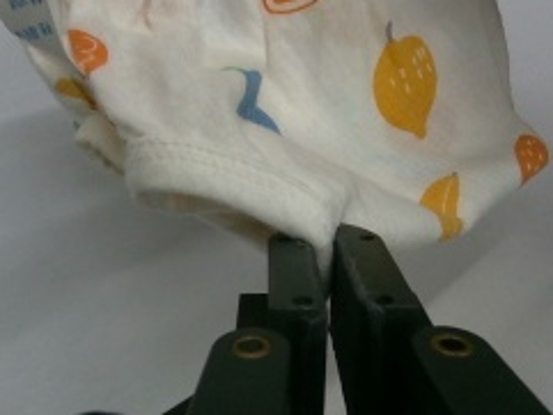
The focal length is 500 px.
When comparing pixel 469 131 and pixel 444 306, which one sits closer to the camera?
pixel 469 131

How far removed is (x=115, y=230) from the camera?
0.642 ft

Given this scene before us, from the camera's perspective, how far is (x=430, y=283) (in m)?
0.24

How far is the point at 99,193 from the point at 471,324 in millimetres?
182

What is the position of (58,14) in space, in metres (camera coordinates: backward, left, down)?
(-0.093, 0.040, -0.035)

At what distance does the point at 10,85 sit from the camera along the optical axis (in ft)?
0.68

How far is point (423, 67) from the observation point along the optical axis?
0.555 ft

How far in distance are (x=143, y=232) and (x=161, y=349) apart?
0.155 feet

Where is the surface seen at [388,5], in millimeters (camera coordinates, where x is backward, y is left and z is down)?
(-164, -37, -65)

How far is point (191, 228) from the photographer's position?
20.9cm

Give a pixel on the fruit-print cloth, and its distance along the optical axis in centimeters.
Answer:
(310, 83), 13.8 centimeters

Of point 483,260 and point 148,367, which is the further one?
point 483,260

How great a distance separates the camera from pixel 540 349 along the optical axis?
249 millimetres

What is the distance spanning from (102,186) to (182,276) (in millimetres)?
49

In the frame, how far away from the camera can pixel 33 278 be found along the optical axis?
0.18m

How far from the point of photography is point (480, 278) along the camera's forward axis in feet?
0.84

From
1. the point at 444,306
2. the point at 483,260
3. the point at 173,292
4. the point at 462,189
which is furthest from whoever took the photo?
the point at 483,260

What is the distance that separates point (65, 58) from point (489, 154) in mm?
136
